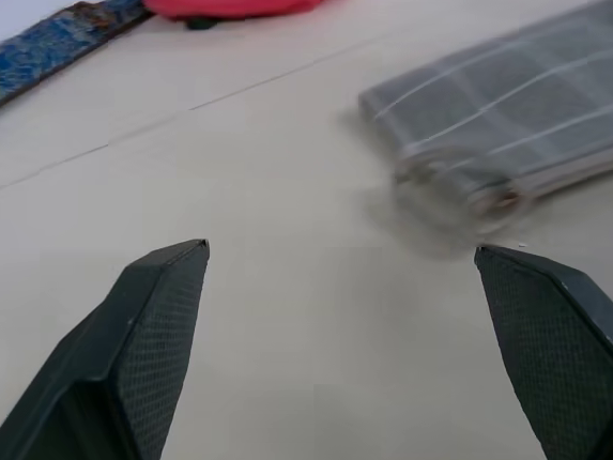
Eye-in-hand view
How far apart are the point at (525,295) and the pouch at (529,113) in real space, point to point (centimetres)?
approx. 14.8 cm
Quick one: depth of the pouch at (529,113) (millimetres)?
approx. 195 mm
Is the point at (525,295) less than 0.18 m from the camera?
yes
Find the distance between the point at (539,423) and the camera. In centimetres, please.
approx. 7.3 cm
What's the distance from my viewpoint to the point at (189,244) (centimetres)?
approx. 9.6 cm
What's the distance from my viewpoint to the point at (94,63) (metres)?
approx. 0.421 m
